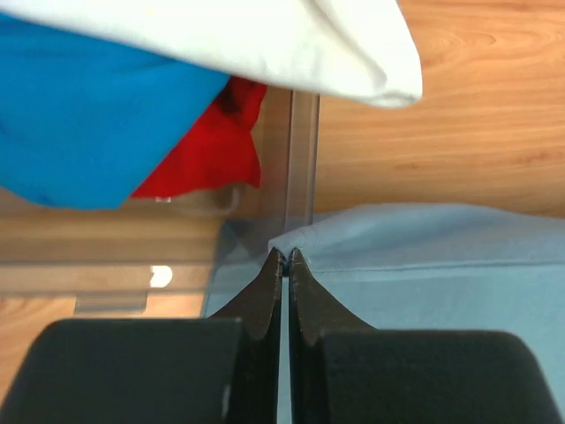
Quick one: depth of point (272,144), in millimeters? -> 265mm
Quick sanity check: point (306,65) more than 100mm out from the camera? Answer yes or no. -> yes
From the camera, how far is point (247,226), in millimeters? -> 271mm
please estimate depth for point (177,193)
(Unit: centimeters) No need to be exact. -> 24cm
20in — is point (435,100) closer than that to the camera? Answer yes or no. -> yes
